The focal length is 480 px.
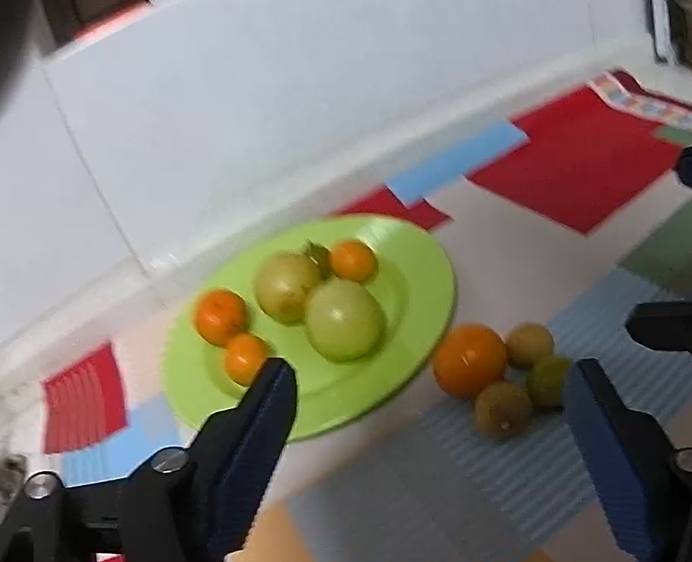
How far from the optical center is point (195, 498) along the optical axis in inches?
3.04

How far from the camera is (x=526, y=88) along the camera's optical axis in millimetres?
473

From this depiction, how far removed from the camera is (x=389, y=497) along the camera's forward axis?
0.724ft

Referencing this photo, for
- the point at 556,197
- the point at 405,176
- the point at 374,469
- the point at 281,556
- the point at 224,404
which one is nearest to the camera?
the point at 281,556

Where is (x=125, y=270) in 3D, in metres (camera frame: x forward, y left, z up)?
(0.400, 0.198, 0.006)

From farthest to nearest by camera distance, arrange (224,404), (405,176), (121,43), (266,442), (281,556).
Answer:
(405,176) > (121,43) > (224,404) > (281,556) > (266,442)

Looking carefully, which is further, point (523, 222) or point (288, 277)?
point (523, 222)

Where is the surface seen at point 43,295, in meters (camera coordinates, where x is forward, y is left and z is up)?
(0.373, 0.276, -0.019)

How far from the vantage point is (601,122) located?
1.433ft

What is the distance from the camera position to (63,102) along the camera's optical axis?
1.035 ft

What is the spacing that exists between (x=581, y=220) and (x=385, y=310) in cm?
16.6

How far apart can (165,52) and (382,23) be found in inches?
7.76

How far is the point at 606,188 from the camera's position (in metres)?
0.351

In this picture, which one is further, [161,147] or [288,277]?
[161,147]

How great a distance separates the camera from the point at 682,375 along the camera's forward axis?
203mm

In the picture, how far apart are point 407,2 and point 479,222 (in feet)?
0.722

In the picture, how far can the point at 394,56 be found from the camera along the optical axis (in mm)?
415

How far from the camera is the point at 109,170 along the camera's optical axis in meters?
0.357

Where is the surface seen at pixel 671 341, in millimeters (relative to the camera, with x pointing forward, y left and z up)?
(108, -86, -18)

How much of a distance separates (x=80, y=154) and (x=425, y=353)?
30.7 cm

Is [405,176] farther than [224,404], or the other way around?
[405,176]

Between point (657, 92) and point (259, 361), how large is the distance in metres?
0.540

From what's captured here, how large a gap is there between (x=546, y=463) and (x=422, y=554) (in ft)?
0.237
